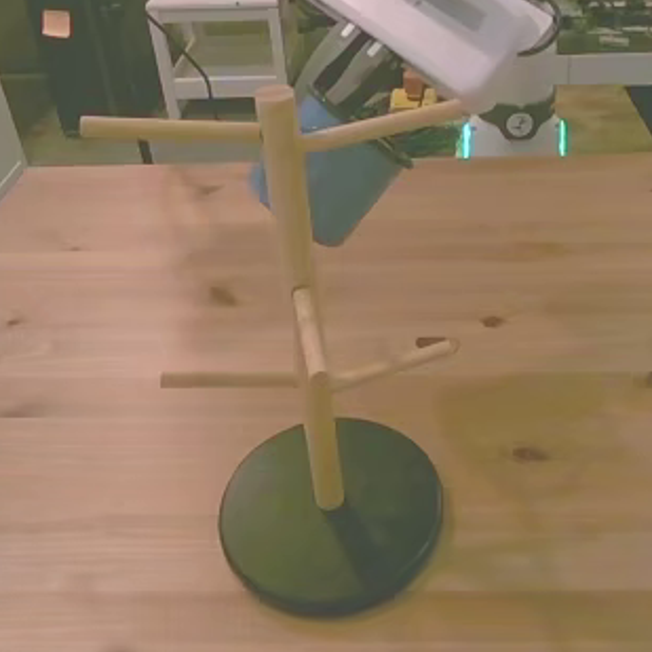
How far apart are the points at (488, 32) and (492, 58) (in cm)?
1.9
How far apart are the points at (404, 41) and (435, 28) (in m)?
0.02
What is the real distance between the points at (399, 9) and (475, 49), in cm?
6.6
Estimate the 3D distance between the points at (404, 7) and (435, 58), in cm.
4.8
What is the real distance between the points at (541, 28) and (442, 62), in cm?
6.8
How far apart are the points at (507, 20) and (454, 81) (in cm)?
5.2
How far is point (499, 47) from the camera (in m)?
0.53
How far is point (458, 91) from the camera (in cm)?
54.9
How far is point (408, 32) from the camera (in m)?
0.56
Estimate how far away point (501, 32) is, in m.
0.53
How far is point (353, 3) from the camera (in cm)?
58.0
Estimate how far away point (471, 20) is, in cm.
54.6
